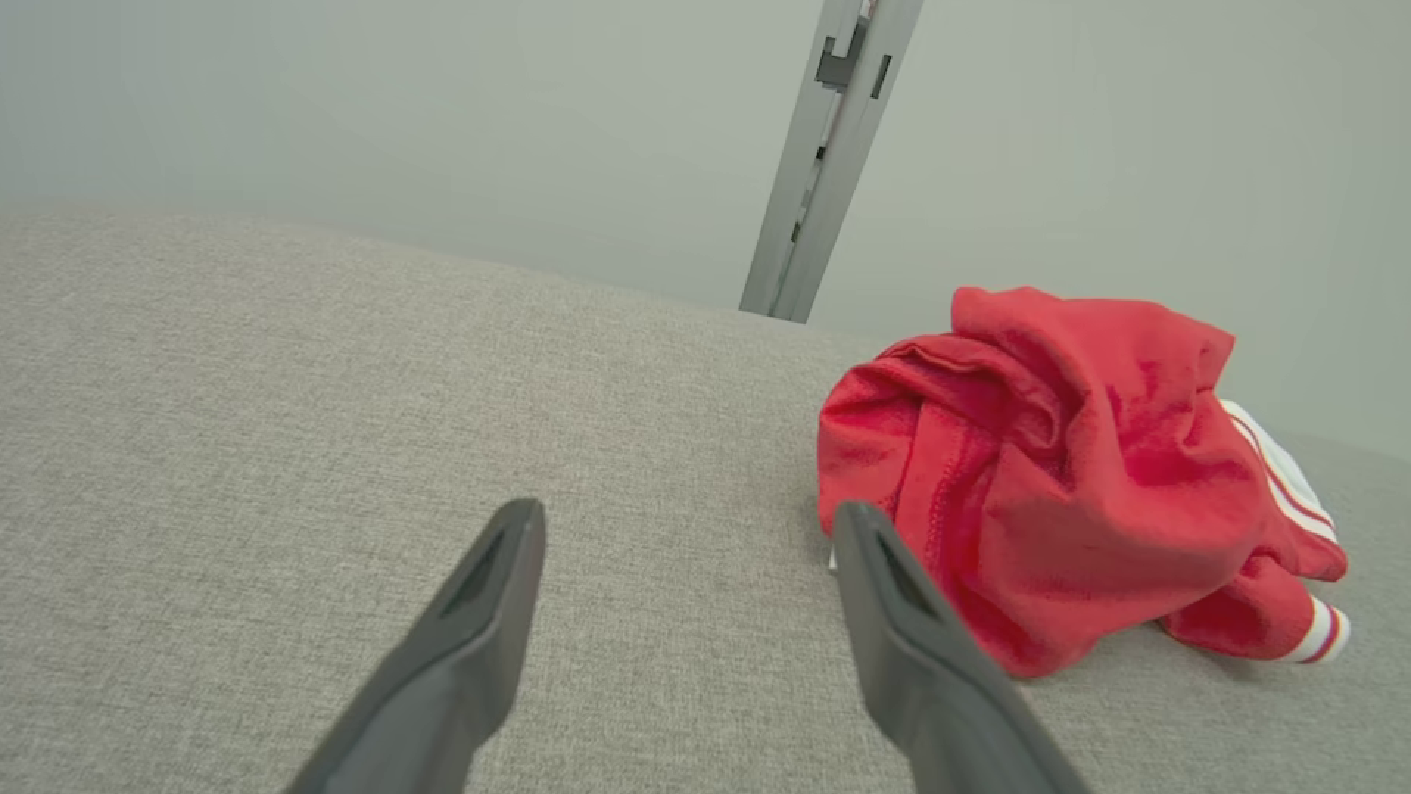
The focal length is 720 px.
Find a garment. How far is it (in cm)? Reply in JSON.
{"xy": [1102, 506], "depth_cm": 19.0}
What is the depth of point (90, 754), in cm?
15.6
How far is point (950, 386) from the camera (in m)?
0.23
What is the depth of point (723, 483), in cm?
27.6
